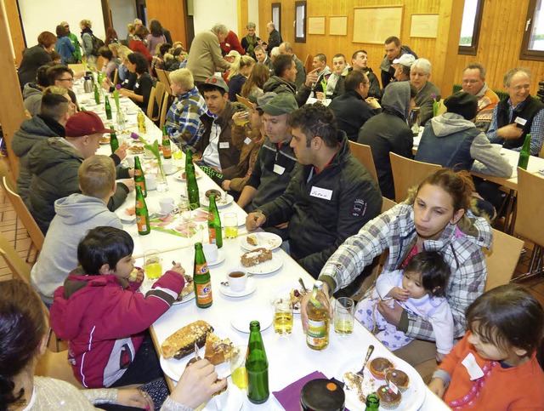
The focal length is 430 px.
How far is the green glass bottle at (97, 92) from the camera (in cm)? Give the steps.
Endpoints: (96, 83), (98, 104)
True span ≈ 29.9 cm
Apparent span = √((98 − 96)² + (104 − 83)²) = 21 px
Depth = focal length × true span ÷ apparent span = 430 × 29.9 ÷ 21 = 612.2 cm
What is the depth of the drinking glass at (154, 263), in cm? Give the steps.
Endpoints: (150, 250), (155, 280)
True span ≈ 13.5 cm
Apparent span = √((155 − 150)² + (280 − 250)²) = 30 px
Depth = focal length × true span ÷ apparent span = 430 × 13.5 ÷ 30 = 193.5 cm
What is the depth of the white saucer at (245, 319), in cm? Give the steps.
Endpoints: (230, 322), (273, 316)
True span ≈ 16.6 cm
Apparent span = √((273 − 230)² + (322 − 316)²) = 43 px
Depth = focal length × true span ÷ apparent span = 430 × 16.6 ÷ 43 = 166.0 cm
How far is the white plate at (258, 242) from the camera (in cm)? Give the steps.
Endpoints: (240, 240), (282, 241)
True span ≈ 22.3 cm
Apparent span = √((282 − 240)² + (241 − 240)²) = 42 px
Depth = focal length × true span ÷ apparent span = 430 × 22.3 ÷ 42 = 228.3 cm
